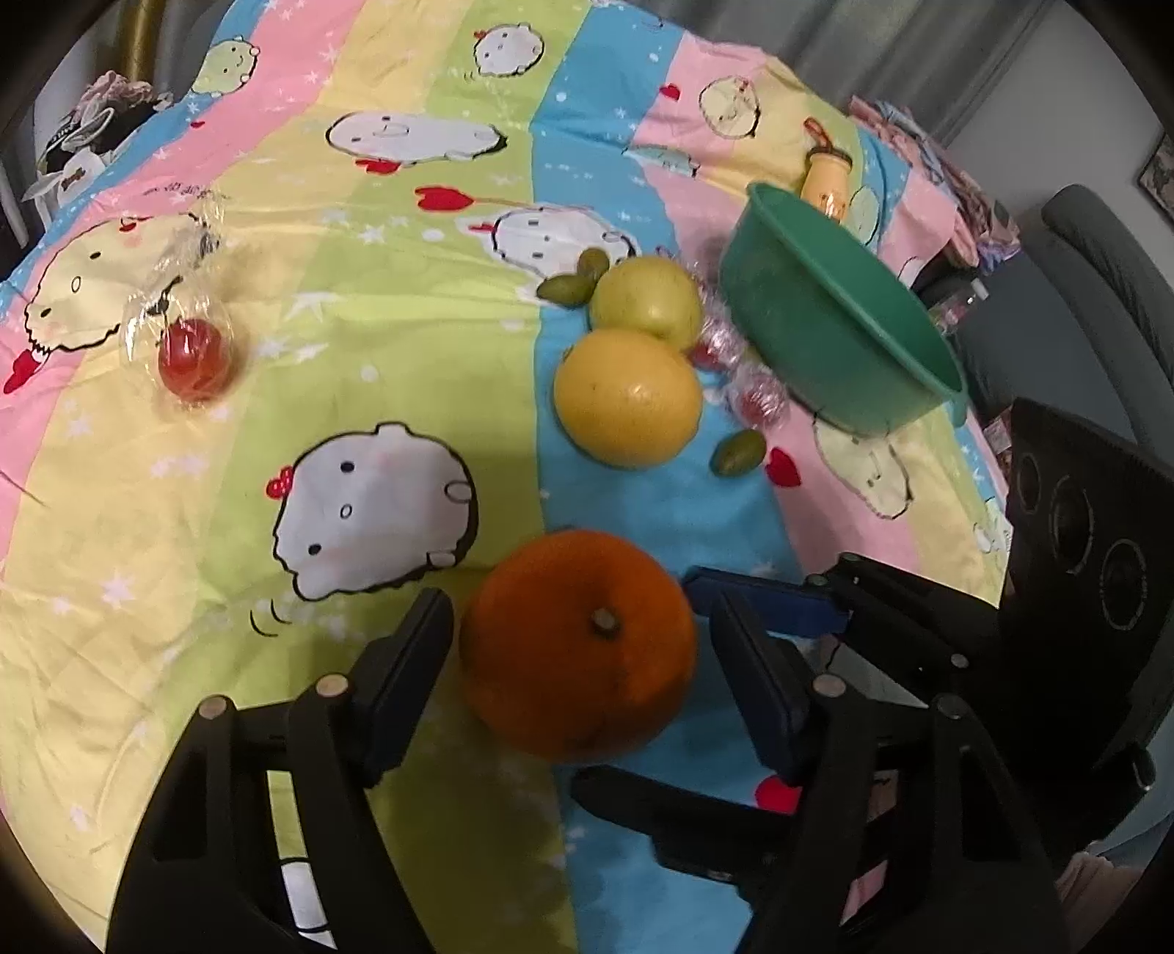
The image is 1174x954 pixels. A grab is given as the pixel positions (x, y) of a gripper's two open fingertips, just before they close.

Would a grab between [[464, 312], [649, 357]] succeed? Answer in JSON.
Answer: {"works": false, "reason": "misses"}

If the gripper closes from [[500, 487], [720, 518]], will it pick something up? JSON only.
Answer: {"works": false, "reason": "misses"}

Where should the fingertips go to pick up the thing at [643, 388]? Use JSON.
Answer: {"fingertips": [[523, 373], [704, 449]]}

